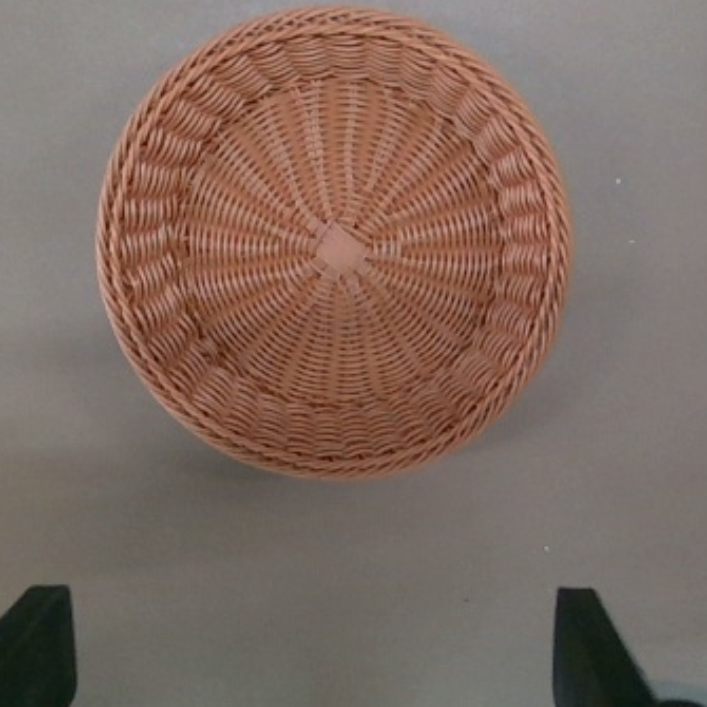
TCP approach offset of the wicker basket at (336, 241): 399 millimeters.
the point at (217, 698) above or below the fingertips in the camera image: Below.
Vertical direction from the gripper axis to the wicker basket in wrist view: Up.
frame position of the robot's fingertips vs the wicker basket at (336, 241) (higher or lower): Lower.
